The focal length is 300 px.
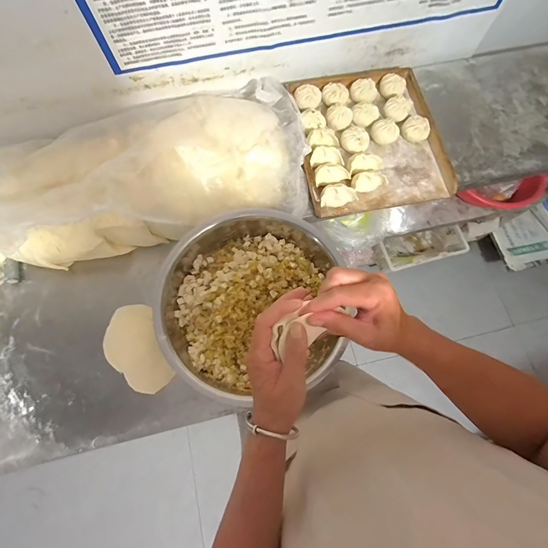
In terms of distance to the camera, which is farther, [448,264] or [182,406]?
[448,264]

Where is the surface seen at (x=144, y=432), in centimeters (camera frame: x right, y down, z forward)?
(-27.8, 33.9, 63.8)

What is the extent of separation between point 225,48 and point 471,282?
1737 mm

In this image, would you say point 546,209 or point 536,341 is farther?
point 536,341

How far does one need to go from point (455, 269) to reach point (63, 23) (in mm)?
1973

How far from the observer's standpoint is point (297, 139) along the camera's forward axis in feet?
2.34

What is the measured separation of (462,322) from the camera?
1.86 m

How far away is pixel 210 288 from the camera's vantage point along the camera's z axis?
62.6 centimetres

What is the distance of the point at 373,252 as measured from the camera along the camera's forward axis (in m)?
1.39

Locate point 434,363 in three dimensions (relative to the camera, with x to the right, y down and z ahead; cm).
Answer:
(18.1, 10.2, 33.7)

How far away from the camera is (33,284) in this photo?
719mm

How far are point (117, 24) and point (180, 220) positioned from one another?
422 millimetres

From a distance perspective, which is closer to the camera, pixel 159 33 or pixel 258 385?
pixel 258 385

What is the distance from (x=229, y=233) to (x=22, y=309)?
51.8cm

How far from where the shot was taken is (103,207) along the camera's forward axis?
543 millimetres

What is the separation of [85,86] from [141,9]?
22.9 cm

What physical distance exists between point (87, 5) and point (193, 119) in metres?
0.27

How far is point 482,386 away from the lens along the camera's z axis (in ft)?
1.03

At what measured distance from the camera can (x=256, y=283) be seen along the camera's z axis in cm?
61.1

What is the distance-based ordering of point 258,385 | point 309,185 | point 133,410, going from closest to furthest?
point 258,385 → point 133,410 → point 309,185

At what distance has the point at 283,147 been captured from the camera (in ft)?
2.34

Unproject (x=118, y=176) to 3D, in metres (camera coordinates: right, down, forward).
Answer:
(-0.303, -0.189, 0.578)

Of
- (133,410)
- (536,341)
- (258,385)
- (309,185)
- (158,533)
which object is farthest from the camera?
(536,341)
